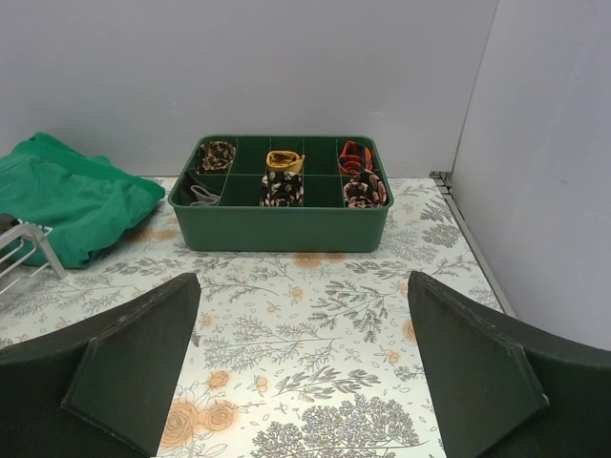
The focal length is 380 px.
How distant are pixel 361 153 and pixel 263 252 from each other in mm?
258

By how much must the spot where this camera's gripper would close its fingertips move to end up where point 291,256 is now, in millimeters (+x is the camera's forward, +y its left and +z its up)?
(391, 19, -14)

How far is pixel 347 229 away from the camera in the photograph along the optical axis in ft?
1.687

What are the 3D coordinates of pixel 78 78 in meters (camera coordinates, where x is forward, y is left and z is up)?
(0.639, 0.391, 0.266)

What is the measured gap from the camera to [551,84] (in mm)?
438

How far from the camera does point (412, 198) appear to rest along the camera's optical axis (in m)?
0.664

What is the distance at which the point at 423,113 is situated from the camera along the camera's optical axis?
0.674 m

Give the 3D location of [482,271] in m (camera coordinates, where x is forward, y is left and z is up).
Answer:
(0.538, -0.255, -0.055)

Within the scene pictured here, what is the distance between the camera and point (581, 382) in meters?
0.054

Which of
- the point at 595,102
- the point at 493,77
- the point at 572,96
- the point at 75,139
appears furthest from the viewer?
the point at 75,139

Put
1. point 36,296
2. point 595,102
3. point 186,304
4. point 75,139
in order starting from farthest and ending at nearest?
point 75,139 > point 36,296 > point 595,102 > point 186,304

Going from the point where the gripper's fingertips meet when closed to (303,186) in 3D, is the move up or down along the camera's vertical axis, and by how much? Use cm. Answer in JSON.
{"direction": "up", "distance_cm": 8.8}

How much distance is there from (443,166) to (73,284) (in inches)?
26.01

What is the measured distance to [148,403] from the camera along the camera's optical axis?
102 mm

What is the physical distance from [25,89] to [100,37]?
0.179 m

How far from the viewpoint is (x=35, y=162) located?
57.6 centimetres

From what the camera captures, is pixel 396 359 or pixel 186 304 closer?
pixel 186 304

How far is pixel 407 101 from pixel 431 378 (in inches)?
24.64

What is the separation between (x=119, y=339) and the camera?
8.7cm

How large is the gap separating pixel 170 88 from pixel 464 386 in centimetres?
68.4

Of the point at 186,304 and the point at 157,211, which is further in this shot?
the point at 157,211

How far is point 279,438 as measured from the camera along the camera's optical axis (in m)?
0.342

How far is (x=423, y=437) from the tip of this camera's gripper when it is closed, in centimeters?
28.2

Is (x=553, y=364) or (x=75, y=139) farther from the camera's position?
(x=75, y=139)

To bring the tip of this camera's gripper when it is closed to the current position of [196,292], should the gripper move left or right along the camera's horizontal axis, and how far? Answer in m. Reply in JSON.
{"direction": "left", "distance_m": 0.041}

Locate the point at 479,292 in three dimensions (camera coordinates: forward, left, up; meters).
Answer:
(0.489, -0.228, -0.077)

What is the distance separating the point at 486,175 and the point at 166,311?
593mm
